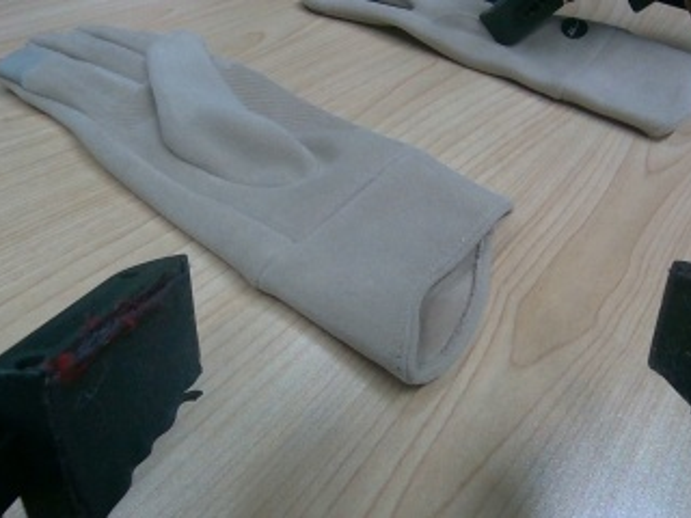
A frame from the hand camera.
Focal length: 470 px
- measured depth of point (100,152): 19.6 cm
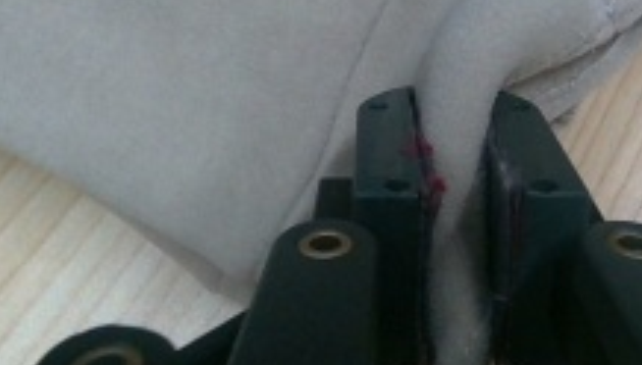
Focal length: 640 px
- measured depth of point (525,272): 7.7 cm
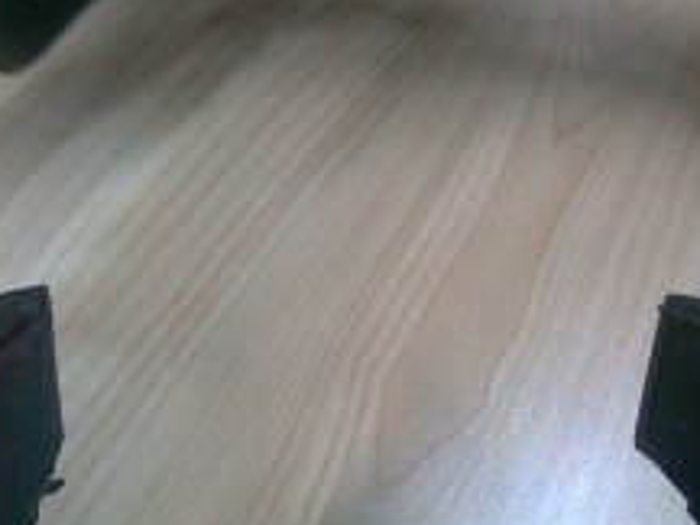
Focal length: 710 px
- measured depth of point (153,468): 14.3 cm
